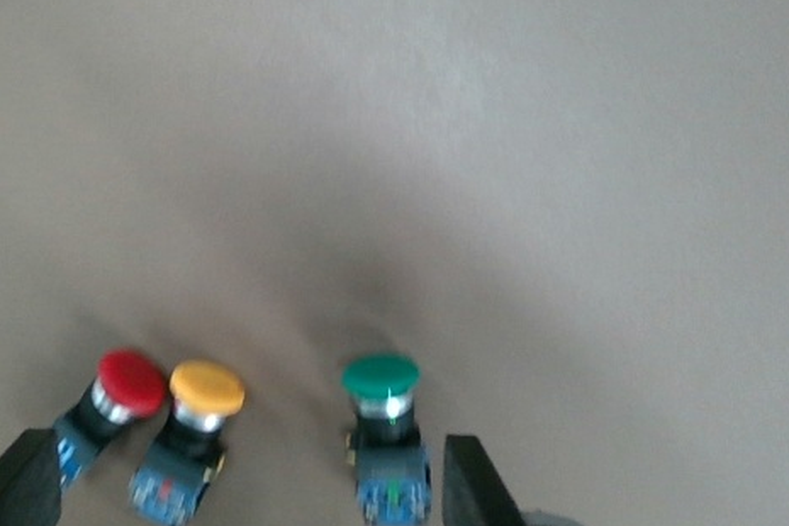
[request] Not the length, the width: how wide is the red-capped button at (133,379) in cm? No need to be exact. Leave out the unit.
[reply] 4
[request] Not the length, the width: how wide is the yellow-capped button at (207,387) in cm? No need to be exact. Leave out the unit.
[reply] 4
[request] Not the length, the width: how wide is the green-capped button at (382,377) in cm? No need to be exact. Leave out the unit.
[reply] 4
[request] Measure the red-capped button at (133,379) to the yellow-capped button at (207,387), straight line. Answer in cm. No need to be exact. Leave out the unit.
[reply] 4
